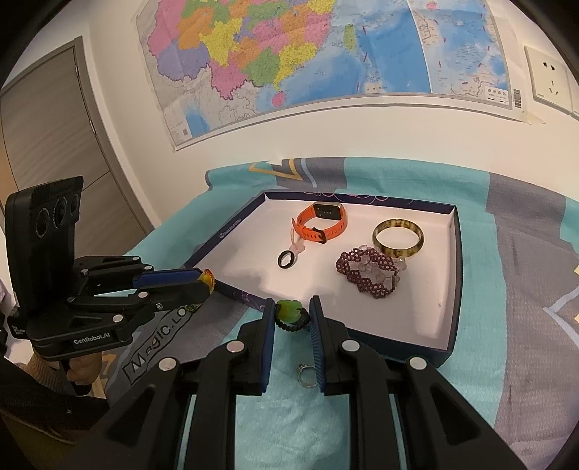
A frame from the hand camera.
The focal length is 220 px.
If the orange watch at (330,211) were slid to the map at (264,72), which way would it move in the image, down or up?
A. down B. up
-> B
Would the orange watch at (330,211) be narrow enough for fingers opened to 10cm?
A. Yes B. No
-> A
